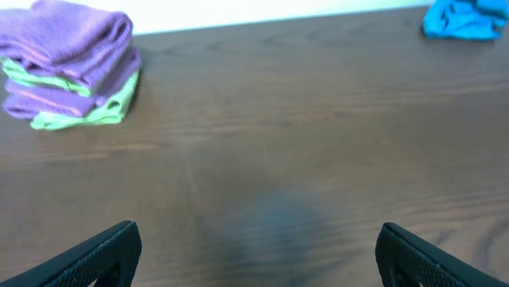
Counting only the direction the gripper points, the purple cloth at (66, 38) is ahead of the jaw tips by 26.4 centimetres.
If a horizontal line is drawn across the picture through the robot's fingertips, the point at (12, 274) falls below it.
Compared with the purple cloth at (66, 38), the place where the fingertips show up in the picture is lower.
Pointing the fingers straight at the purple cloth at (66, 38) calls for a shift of 23.1 centimetres left and 5.0 centimetres up.
